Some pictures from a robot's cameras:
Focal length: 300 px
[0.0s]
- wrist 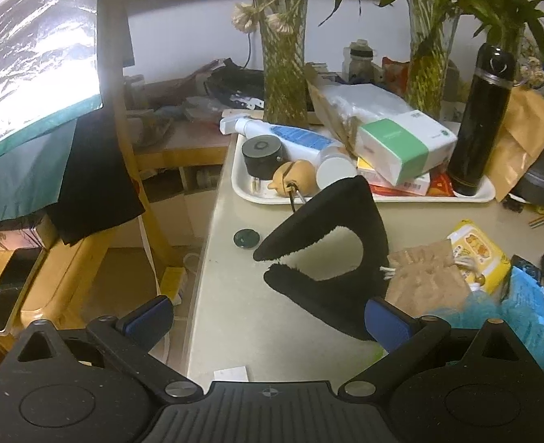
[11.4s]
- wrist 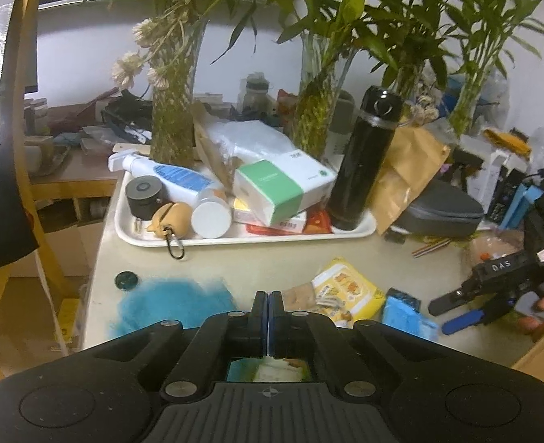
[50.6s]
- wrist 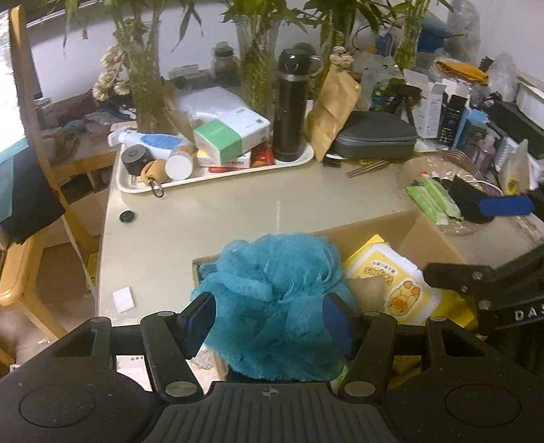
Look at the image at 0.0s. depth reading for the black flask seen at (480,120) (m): 0.342
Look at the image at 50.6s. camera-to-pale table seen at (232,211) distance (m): 0.547
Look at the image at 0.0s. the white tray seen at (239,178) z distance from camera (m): 0.431
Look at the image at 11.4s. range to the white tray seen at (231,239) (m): 0.414
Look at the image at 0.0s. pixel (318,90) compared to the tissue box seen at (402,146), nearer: tissue box seen at (402,146)
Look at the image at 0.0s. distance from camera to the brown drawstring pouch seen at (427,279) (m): 0.247
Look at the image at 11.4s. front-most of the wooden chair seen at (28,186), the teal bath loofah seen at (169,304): teal bath loofah
